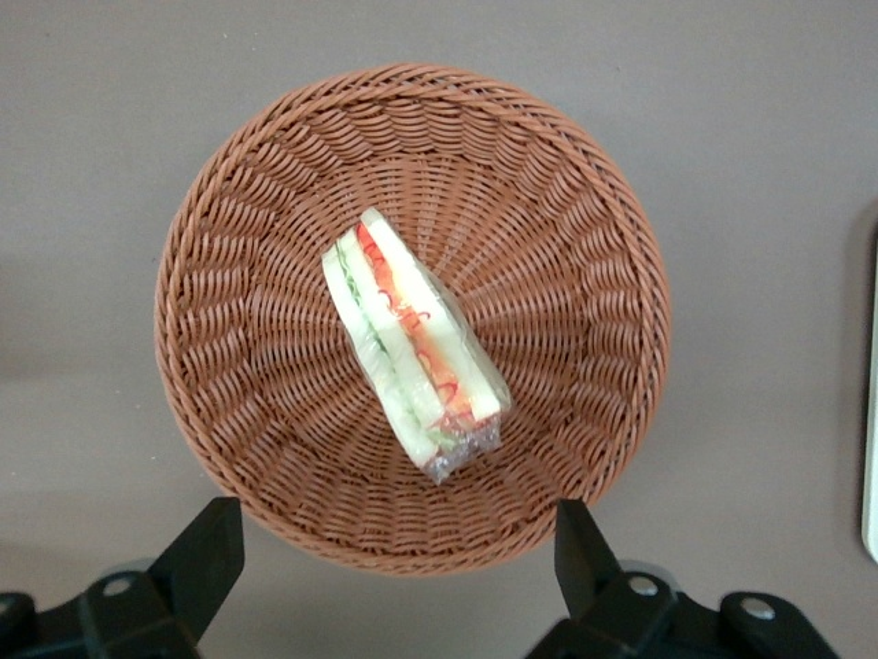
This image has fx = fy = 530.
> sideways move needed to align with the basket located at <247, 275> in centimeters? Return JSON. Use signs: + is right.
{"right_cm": -11.0}
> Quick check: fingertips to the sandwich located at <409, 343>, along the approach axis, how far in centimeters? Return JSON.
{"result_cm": 9.8}
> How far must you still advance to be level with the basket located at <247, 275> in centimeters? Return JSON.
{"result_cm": 18.6}
